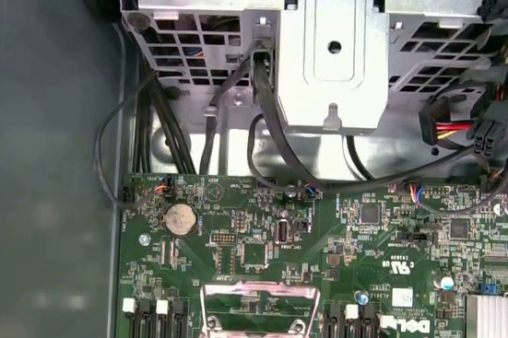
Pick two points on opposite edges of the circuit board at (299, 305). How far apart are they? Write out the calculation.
Actual size ≈ 21.9 cm
Edges: (119, 300), (465, 311)
Apparent size = √((465 − 119)² + (311 − 300)²) = 346 px
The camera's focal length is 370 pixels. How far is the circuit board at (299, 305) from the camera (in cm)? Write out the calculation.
Distance = focal length × actual size ÷ apparent size = 370 × 21.9 ÷ 346 = 23.4 cm
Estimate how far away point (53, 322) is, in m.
0.164
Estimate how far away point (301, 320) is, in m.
0.235
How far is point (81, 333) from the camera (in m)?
0.194
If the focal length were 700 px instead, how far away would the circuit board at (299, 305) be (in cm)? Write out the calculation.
Distance = focal length × actual size ÷ apparent size = 700 × 21.9 ÷ 346 = 44.3 cm
